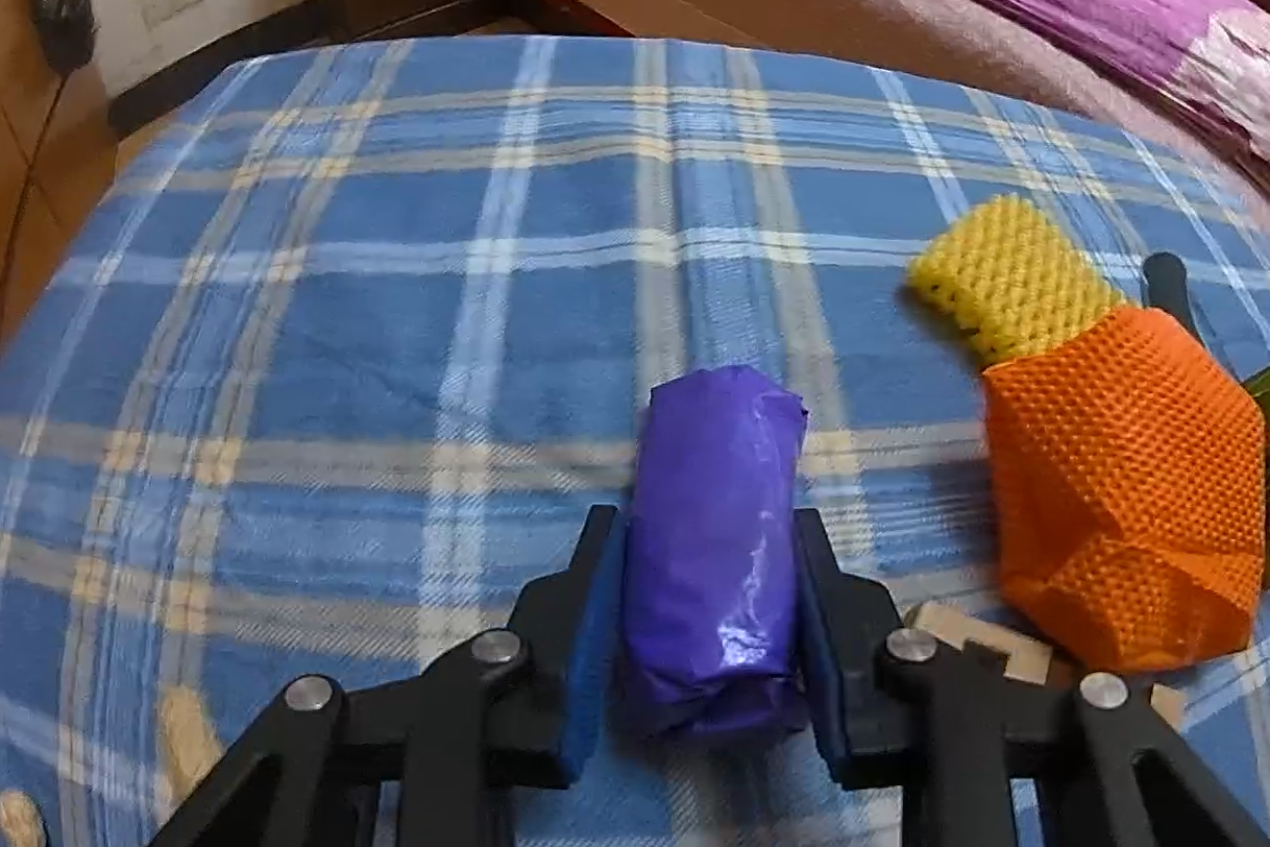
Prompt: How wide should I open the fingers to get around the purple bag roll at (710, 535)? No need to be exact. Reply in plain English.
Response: The real width of the purple bag roll at (710, 535) is roughly 1in.

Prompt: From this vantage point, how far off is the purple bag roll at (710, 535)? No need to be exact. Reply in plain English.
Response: From the viewpoint of this photo, the purple bag roll at (710, 535) is 4in away.

